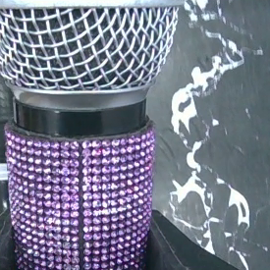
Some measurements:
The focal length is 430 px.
From the camera, how far is the point at (117, 5)? Reply in plain English.
Maybe 9.0 centimeters.
How far back from the lens is the point at (31, 190)? Reply in plain English.
About 10.5 centimeters.
camera to the purple glitter microphone near (81, 168) longer than camera to the point at (248, 115)? Return a boolean.
false
What's the depth of the point at (207, 75) in this frame? Reply in plain English.
Its depth is about 28.0 centimeters.
I want to know how far the point at (246, 107) is from the camera. Reply in plain English.
The point at (246, 107) sits about 28.5 centimeters away.
Report the depth value at the point at (53, 42). Reply in plain English.
It's 9.1 centimeters away.
